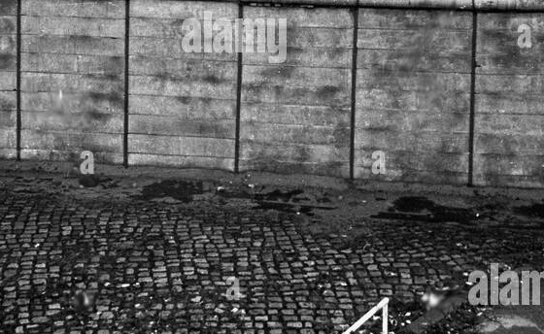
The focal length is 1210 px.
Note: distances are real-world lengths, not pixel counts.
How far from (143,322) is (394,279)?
303 centimetres

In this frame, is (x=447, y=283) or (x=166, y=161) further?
(x=166, y=161)

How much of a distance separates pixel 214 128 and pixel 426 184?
10.8 feet

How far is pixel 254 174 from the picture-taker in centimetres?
1815

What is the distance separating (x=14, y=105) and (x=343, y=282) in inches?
303

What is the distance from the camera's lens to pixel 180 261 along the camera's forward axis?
45.2 feet

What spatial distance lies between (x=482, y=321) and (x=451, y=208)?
4.85 m

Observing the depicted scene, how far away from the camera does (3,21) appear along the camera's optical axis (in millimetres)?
18687

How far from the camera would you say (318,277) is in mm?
13334

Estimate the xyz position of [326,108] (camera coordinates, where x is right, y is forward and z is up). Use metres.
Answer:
(0.82, 18.08, 0.88)

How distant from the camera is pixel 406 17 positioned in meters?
17.8

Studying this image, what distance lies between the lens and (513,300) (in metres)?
12.6

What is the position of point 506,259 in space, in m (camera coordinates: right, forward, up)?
(2.71, 14.18, -1.06)

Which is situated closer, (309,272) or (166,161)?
(309,272)

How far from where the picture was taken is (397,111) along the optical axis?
17.9 meters

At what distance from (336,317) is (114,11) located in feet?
26.5

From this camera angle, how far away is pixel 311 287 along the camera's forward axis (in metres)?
12.9

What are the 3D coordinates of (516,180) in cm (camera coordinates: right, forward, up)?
(352, 1764, -18)

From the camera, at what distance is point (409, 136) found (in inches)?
705

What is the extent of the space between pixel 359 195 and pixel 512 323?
5590 mm
